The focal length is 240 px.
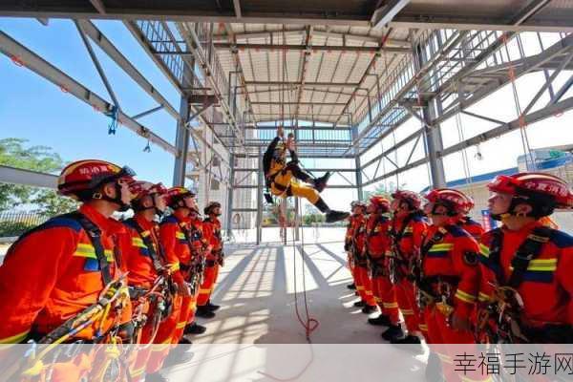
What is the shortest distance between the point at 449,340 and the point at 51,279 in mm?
2963

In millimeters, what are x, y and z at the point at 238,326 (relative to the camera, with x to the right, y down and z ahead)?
(-839, 2352, 4152)

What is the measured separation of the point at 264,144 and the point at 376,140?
5948 millimetres

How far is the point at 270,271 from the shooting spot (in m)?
7.95

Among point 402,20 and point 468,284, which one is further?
point 402,20

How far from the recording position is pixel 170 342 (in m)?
2.74

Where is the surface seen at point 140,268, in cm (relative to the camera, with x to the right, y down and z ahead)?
(-146, 78, 239)

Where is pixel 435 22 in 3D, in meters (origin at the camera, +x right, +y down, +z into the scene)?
(1.96, -2.21, 3.12)

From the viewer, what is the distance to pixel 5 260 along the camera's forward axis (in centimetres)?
117

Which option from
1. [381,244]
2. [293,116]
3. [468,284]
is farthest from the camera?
[293,116]

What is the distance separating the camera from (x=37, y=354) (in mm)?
1134

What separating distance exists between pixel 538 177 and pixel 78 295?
3.05 metres

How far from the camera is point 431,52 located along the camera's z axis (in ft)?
20.6

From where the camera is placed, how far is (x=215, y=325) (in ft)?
13.8

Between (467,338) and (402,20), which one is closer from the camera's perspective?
(467,338)

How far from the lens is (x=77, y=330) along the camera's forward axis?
1.28 meters

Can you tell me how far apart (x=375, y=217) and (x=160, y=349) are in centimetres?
364

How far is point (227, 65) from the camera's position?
10484mm

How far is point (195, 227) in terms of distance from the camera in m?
4.15

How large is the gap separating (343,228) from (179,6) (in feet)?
75.5

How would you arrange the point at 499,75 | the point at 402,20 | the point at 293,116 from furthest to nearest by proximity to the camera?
the point at 293,116
the point at 499,75
the point at 402,20

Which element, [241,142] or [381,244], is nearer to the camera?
[381,244]

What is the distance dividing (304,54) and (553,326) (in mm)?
7823
